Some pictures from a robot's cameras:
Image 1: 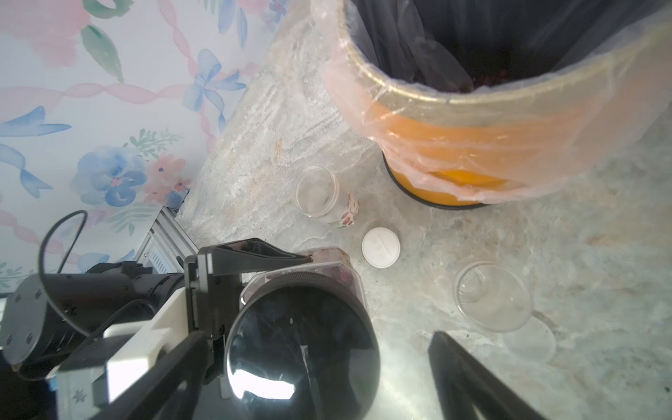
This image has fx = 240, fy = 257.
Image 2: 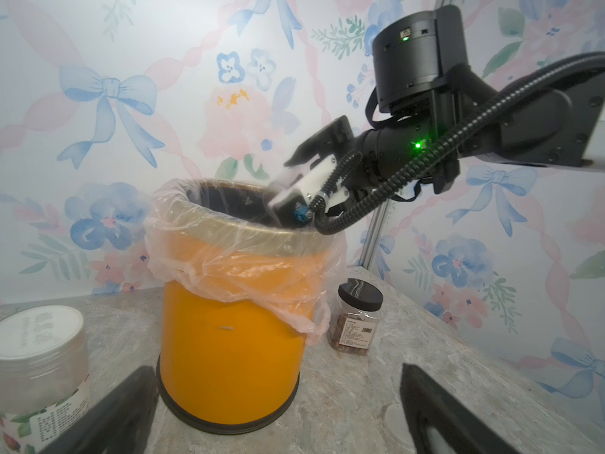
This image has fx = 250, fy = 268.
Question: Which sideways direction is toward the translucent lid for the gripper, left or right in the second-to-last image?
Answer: Right

